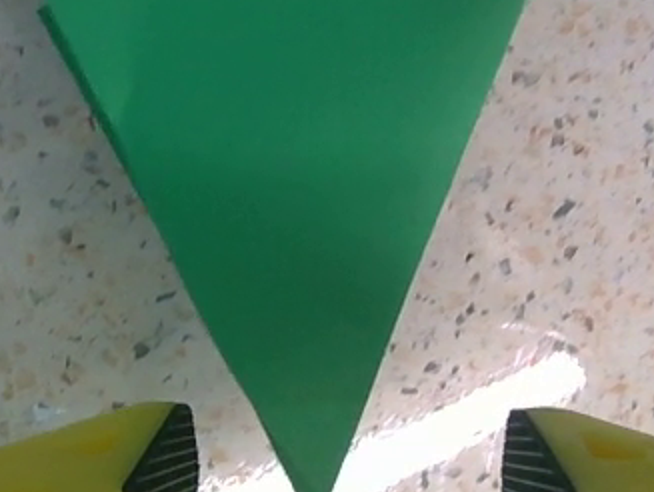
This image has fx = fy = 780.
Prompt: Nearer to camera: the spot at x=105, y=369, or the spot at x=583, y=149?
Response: That would be the spot at x=105, y=369.

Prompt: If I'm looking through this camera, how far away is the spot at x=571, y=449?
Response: Close to 0.079 metres.

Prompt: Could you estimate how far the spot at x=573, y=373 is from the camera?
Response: I'd estimate 0.167 metres.

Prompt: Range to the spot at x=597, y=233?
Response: I'd say 0.166 metres.

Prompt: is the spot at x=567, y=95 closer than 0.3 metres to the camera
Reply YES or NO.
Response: YES.

